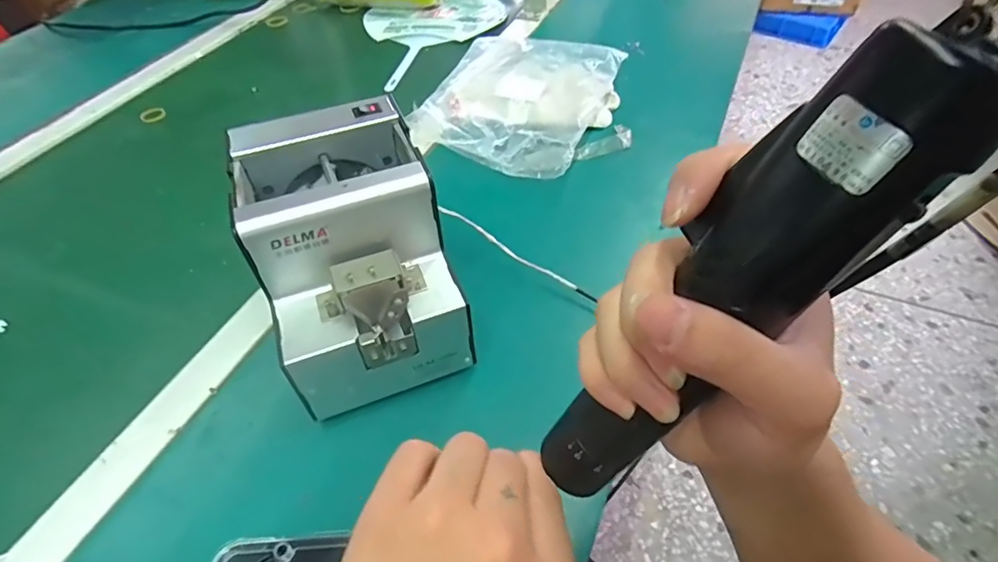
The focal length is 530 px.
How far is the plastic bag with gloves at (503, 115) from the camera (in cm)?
64.5
